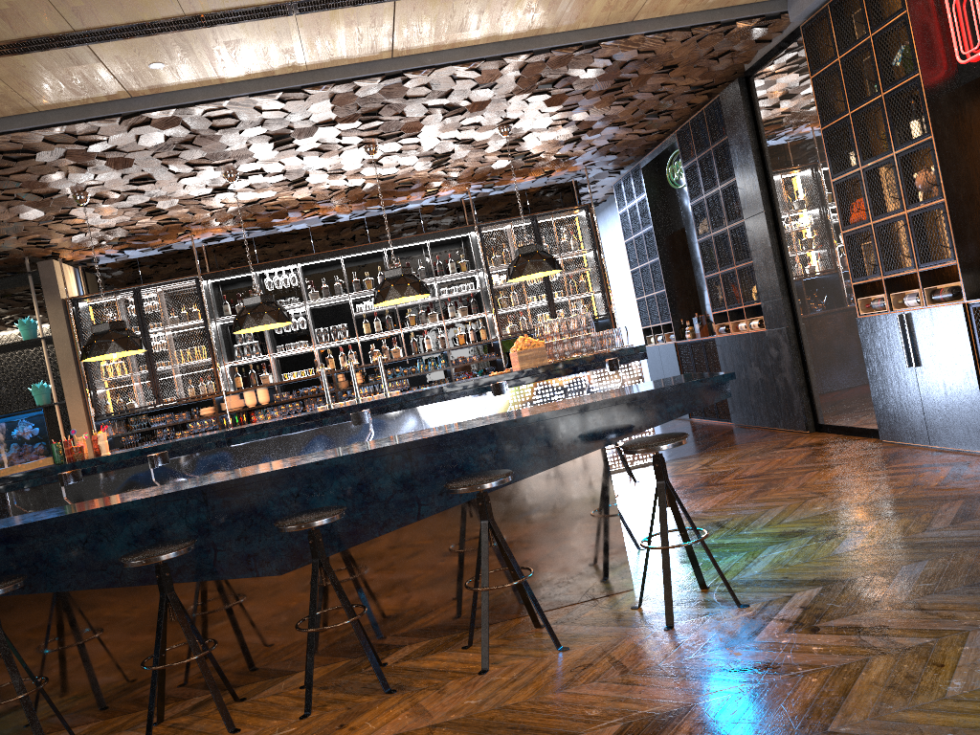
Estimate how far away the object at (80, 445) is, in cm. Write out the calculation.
Opposite edges: (74, 429), (78, 461)
True size ~ 30.1 cm
Apparent size = sqrt((78 - 74)**2 + (461 - 429)**2) = 32 px
Focal length ~ 850 px
Distance from the camera = focal length * true size / apparent size = 850 * 30.1 / 32 = 799.5 cm
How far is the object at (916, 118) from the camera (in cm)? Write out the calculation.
Opposite edges: (911, 99), (920, 137)
True size ~ 27.8 cm
Apparent size = sqrt((920 - 911)**2 + (137 - 99)**2) = 39 px
Distance from the camera = focal length * true size / apparent size = 850 * 27.8 / 39 = 605.9 cm
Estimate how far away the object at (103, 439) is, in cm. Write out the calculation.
Opposite edges: (101, 426), (105, 455)
True size ~ 27.3 cm
Apparent size = sqrt((105 - 101)**2 + (455 - 426)**2) = 29 px
Distance from the camera = focal length * true size / apparent size = 850 * 27.3 / 29 = 800.2 cm
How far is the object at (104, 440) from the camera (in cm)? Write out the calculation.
Opposite edges: (101, 428), (106, 455)
True size ~ 25.6 cm
Apparent size = sqrt((106 - 101)**2 + (455 - 428)**2) = 27 px
Distance from the camera = focal length * true size / apparent size = 850 * 25.6 / 27 = 805.9 cm
